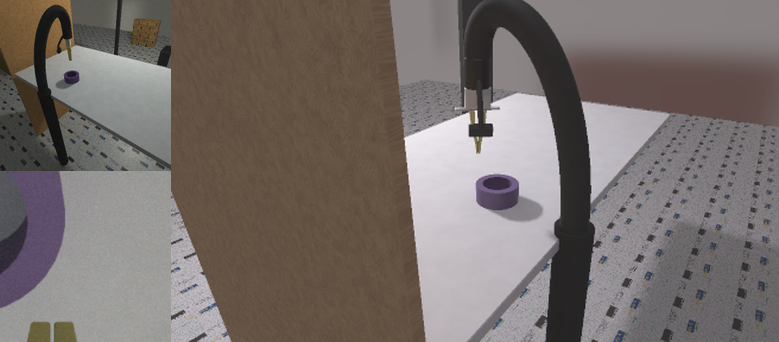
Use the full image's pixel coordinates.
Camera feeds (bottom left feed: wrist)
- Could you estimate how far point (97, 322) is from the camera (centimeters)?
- ~26.0 cm.
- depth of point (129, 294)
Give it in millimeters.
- ~251 mm.
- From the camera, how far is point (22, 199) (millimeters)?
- ~210 mm.
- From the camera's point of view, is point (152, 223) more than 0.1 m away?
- Yes.
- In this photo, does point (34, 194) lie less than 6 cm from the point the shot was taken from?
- No.
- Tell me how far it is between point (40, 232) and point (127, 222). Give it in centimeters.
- ~7.4 cm.
